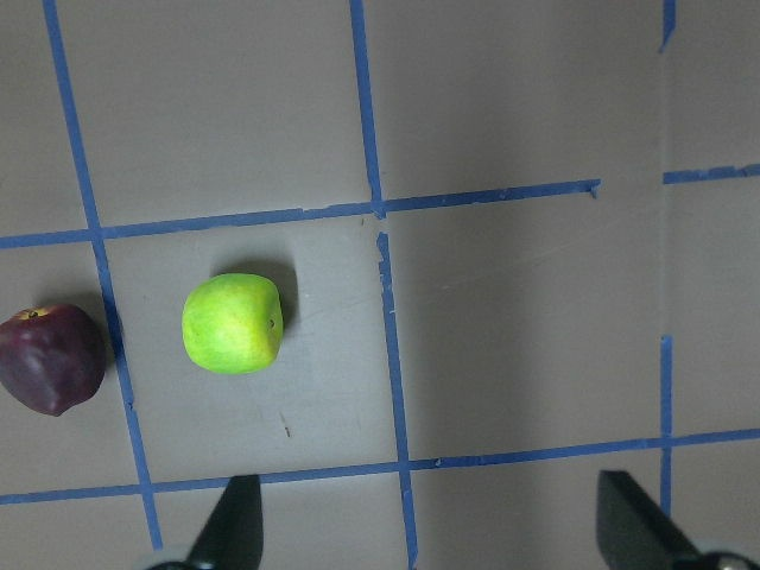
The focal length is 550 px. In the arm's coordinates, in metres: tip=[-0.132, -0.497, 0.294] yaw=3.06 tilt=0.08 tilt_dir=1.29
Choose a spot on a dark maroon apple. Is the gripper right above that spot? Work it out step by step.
Dark maroon apple: pixel (51, 344)
Where the gripper would land: (405, 283)
Error right in the picture ≈ -0.274 m
Error up in the picture ≈ -0.030 m
Picture right, in the arm's axes = (cos(yaw), sin(yaw)) = (cos(3.06), sin(3.06)) = (-0.997, 0.082)
Picture up, in the arm's axes = (-sin(yaw), cos(yaw)) = (-0.082, -0.997)
Move = error right × picture right + error up × picture up = -0.274 × (-0.997, 0.082) + (-0.030) × (-0.082, -0.997) = (0.276, 0.007) m
Target = tip + move = (-0.132, -0.497) + (0.276, 0.007) = (0.144, -0.490) m
Length of the move = √(0.276² + 0.007²) = 0.276 m
Lined up (within 0.02 m)? 0.276 ≥ 0.02, so no
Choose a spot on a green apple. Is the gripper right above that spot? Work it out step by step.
Green apple: pixel (233, 311)
Where the gripper would land: (405, 283)
Error right in the picture ≈ -0.128 m
Error up in the picture ≈ -0.004 m
Picture right, in the arm's axes = (cos(yaw), sin(yaw)) = (cos(3.06), sin(3.06)) = (-0.997, 0.082)
Picture up, in the arm's axes = (-sin(yaw), cos(yaw)) = (-0.082, -0.997)
Move = error right × picture right + error up × picture up = -0.128 × (-0.997, 0.082) + (-0.004) × (-0.082, -0.997) = (0.128, -0.007) m
Target = tip + move = (-0.132, -0.497) + (0.128, -0.007) = (-0.004, -0.504) m
Length of the move = √(0.128² + (-0.007)²) = 0.128 m
Lined up (within 0.02 m)? 0.128 ≥ 0.02, so no
